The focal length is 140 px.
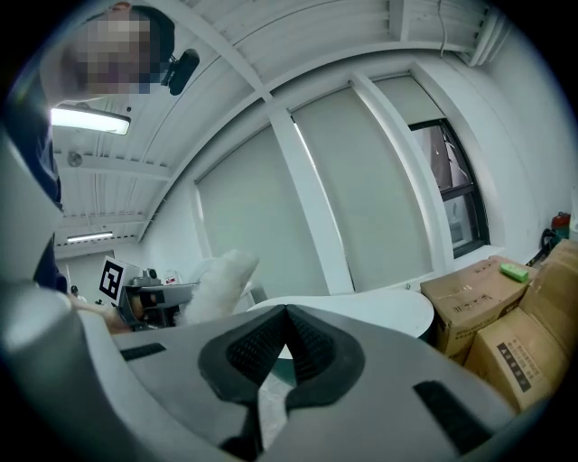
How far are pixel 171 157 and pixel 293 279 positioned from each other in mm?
2393

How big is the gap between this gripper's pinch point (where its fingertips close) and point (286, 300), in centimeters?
121.1

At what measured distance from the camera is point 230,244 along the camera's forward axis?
1.664m

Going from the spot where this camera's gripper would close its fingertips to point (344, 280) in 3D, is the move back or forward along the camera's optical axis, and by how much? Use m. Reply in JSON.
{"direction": "forward", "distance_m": 0.955}

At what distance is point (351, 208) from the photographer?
1.131m

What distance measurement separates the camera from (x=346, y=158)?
3.613 ft

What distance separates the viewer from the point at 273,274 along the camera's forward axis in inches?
57.56

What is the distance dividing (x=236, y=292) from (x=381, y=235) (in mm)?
1233

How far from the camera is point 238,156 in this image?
1.523 m

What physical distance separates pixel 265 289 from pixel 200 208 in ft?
4.962

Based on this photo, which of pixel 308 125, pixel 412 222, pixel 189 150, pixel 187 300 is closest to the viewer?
pixel 187 300

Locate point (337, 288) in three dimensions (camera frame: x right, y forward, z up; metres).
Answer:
(0.404, 1.085, -0.443)

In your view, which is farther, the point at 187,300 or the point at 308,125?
the point at 308,125

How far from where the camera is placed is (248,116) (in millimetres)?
1229

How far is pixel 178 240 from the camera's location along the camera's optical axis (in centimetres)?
194.3

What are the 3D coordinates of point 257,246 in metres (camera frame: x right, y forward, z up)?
(-0.355, 1.507, -0.122)

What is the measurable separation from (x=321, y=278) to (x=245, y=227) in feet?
3.294

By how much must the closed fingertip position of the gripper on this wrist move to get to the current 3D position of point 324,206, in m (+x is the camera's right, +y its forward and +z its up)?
(0.295, 0.986, 0.298)

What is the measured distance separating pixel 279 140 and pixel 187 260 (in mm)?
2131

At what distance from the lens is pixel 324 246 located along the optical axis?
43.66 inches

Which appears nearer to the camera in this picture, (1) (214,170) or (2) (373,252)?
(2) (373,252)

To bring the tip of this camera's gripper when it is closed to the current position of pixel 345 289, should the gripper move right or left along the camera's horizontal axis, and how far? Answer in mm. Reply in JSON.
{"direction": "right", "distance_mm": 474}

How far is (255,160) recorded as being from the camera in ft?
4.712

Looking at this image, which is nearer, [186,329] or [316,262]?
[186,329]

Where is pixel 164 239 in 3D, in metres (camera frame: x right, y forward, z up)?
(-2.513, 2.201, -0.072)

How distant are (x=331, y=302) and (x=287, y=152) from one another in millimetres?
1379

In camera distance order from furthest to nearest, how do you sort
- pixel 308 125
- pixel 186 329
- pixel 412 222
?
pixel 308 125
pixel 412 222
pixel 186 329
